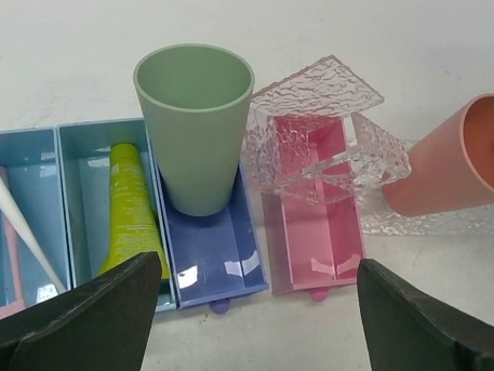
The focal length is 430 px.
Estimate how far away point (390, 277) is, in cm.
11.7
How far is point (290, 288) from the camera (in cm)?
39.4
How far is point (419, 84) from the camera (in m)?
0.545
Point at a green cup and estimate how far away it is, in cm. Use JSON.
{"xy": [192, 87], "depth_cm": 35.8}
